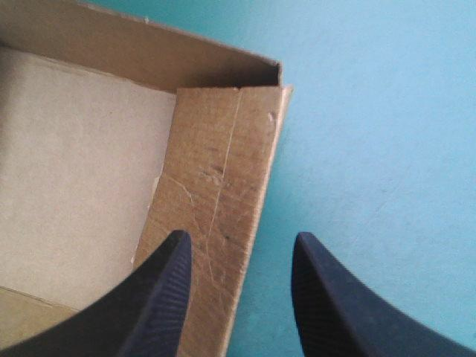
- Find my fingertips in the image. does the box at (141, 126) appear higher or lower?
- Higher.
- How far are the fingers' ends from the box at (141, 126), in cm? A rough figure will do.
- 18 centimetres.
